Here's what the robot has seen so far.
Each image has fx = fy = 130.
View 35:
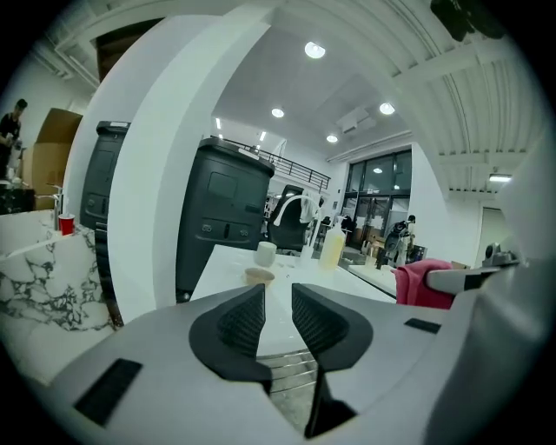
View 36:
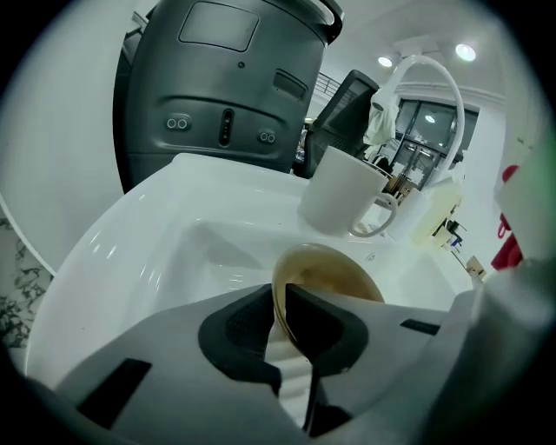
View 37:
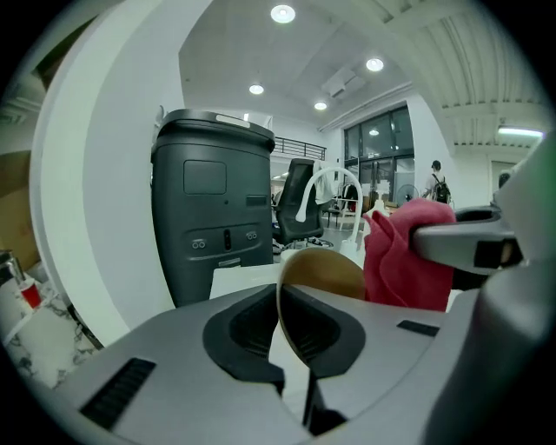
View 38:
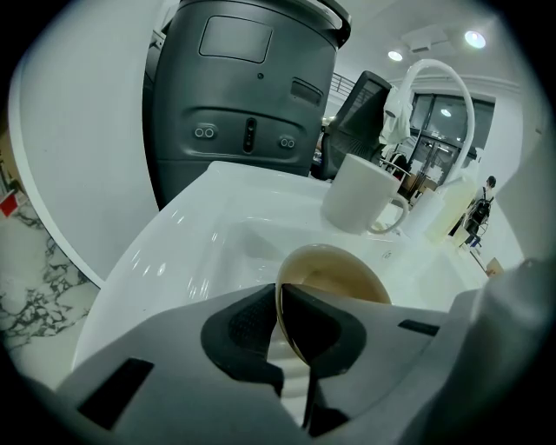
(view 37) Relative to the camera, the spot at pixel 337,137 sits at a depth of two hundred thirty-five inches.
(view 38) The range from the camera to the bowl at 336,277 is five inches.
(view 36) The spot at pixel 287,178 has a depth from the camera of eight inches.
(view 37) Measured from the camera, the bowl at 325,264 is five inches away.
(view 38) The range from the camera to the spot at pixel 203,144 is eleven inches.
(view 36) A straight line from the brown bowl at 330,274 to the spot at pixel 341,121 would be thirty-one inches long.
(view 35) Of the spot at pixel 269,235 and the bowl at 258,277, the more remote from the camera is the spot at pixel 269,235.
